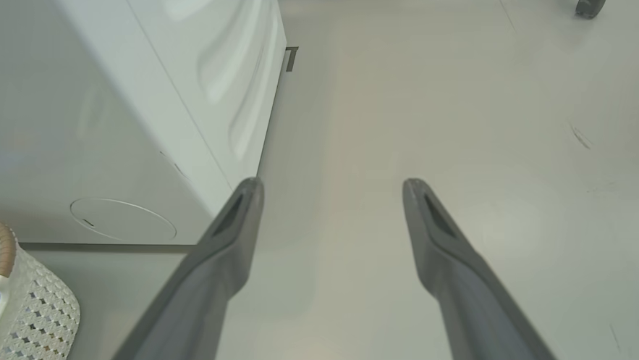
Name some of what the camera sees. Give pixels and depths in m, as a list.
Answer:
- castor wheel [587,4]: 0.650 m

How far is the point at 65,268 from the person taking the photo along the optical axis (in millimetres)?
470

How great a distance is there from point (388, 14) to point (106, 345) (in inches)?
30.10

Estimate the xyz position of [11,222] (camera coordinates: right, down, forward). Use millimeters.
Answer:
(-355, 49, 393)

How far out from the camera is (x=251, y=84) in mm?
498

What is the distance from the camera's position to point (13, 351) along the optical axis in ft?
1.016

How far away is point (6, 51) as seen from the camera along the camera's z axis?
21.3cm

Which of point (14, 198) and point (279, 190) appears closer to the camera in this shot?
point (14, 198)

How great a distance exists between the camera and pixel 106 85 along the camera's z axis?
231mm

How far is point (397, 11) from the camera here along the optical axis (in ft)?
2.520

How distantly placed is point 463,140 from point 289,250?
0.299 m

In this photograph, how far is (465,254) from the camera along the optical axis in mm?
83

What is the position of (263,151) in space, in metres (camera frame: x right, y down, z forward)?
(-0.091, -0.046, 0.554)

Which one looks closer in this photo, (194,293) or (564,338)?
(194,293)

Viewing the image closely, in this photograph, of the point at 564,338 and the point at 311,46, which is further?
the point at 311,46

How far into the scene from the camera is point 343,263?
0.422 meters

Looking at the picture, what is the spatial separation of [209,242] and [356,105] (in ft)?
1.760

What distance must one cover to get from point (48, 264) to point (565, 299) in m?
0.644
